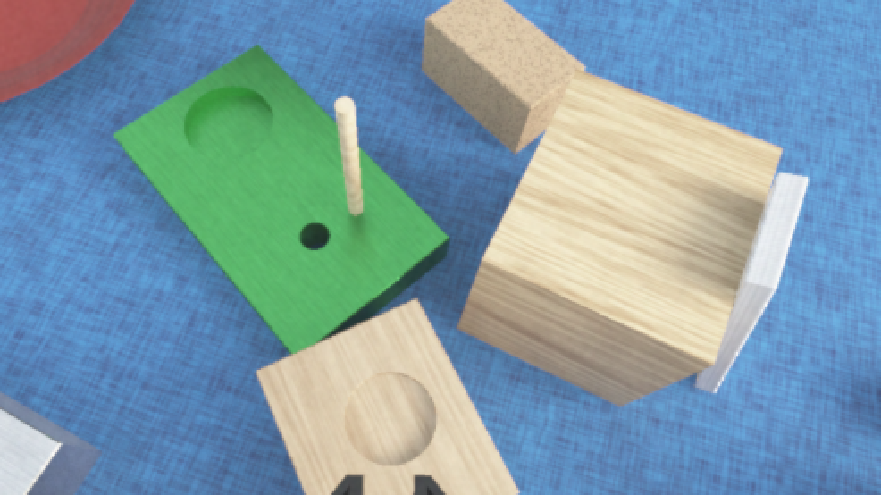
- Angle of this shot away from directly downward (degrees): 26
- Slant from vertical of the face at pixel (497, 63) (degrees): 89
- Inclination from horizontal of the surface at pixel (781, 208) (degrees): 19
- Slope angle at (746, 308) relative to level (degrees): 90
